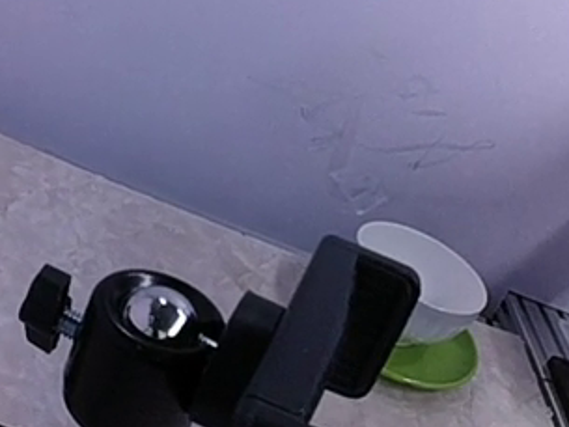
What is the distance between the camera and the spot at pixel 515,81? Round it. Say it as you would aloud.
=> sixty centimetres
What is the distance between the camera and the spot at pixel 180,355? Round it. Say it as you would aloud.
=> twelve centimetres
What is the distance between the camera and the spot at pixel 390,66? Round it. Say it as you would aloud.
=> sixty centimetres
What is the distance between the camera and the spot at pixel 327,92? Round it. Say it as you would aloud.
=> sixty-two centimetres
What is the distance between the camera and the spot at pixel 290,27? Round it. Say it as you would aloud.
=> fifty-nine centimetres
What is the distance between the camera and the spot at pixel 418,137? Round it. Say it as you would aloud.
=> sixty-three centimetres
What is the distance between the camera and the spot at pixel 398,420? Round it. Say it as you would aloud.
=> forty-five centimetres
